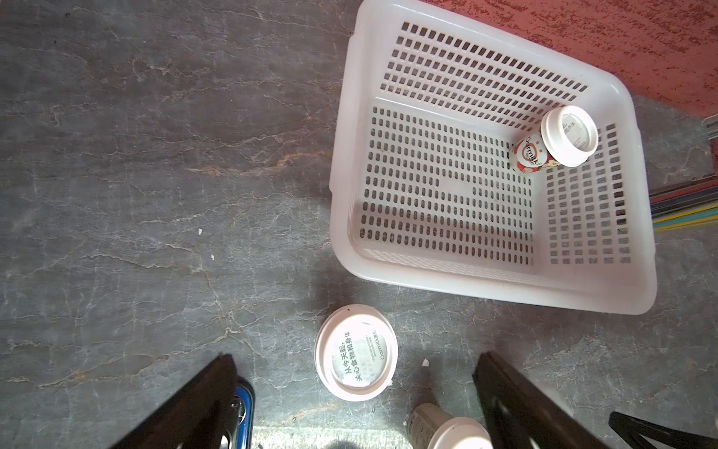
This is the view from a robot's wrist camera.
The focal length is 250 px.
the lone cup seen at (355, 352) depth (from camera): 0.22 m
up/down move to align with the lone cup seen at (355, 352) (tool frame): 0.10 m down
